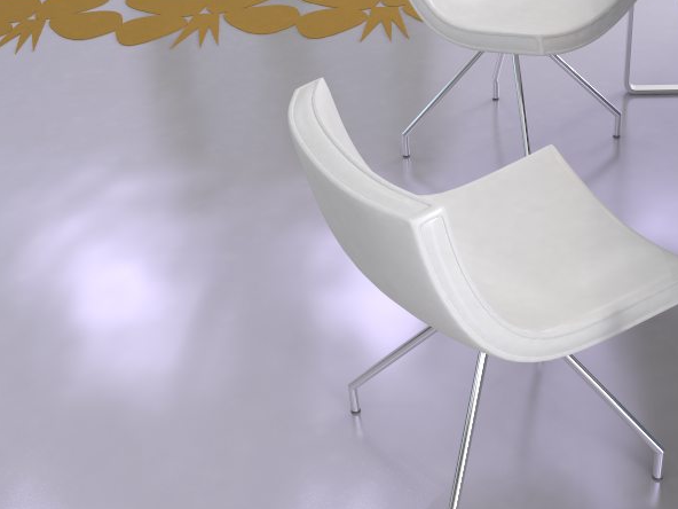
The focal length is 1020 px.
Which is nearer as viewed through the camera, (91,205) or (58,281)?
(58,281)

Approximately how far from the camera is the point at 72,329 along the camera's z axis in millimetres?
2621

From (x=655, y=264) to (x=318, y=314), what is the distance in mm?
1011

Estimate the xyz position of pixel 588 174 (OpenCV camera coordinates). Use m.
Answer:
(0.74, -0.24, 2.97)

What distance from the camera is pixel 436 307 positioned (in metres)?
1.55

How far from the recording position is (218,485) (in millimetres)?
2127

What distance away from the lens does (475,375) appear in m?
1.87

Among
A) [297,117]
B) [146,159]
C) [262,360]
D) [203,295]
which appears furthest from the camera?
[146,159]

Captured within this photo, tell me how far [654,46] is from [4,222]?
91.1 inches

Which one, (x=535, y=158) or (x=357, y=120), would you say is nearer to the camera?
(x=535, y=158)

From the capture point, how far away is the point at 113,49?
4.09 m

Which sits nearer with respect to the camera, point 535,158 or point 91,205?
point 535,158

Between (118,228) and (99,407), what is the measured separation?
76cm

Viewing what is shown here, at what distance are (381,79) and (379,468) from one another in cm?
186

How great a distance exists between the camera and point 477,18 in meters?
2.82

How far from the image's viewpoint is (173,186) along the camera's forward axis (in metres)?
3.16

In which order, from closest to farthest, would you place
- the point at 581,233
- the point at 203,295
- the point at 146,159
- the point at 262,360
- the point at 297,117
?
the point at 297,117 < the point at 581,233 < the point at 262,360 < the point at 203,295 < the point at 146,159

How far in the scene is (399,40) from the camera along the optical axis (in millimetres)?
3906

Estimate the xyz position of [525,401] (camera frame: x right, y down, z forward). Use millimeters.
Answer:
(412, 326, 2228)

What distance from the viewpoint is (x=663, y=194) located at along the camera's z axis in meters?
2.85

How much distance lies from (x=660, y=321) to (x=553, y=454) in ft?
1.69

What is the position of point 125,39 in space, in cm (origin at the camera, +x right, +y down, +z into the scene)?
(-86, -87, 416)

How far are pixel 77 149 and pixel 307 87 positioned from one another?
1.82m
